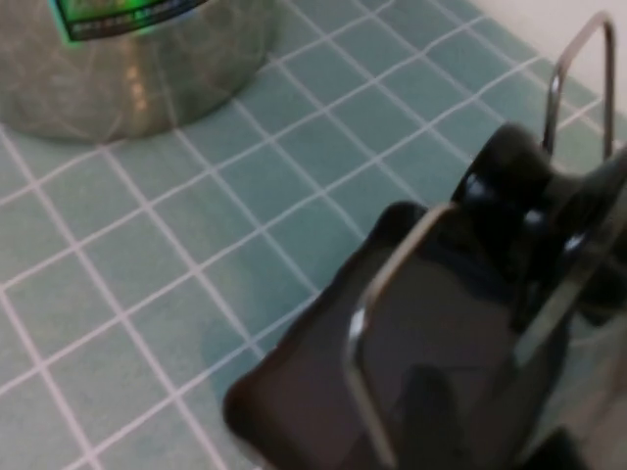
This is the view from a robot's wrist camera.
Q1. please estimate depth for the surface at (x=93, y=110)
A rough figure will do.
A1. 328 millimetres

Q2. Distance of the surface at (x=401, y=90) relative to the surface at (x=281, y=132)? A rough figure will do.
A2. 83 millimetres

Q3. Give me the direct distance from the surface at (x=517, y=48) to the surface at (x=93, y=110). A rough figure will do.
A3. 270 millimetres

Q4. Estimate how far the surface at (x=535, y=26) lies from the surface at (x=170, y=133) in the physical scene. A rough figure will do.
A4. 248 millimetres

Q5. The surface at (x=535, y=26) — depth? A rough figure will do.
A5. 397 millimetres

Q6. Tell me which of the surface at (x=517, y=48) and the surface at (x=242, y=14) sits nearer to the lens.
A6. the surface at (x=242, y=14)

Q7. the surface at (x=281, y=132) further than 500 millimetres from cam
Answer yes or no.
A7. no

